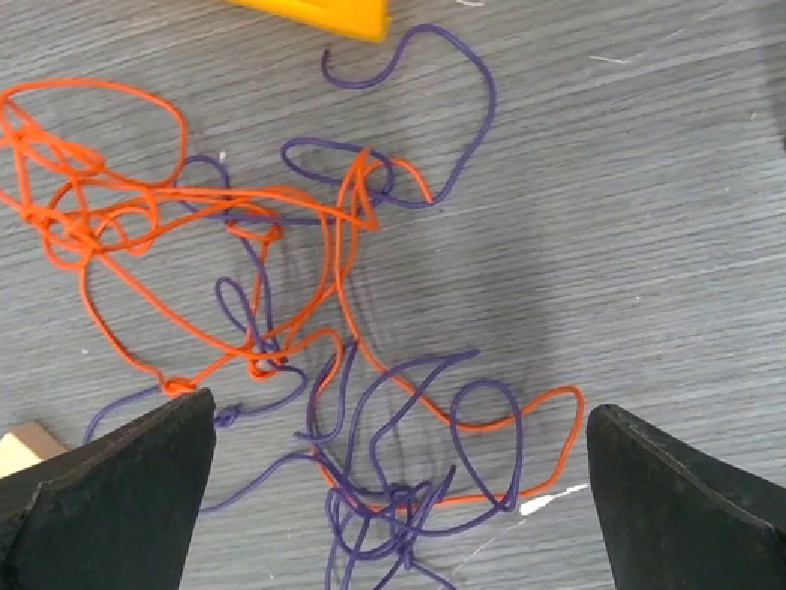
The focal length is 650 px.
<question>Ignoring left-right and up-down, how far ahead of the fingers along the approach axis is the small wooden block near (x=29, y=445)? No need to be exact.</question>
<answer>About 41 mm.</answer>
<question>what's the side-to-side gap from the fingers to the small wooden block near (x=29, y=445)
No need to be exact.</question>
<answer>Left: 140 mm.</answer>
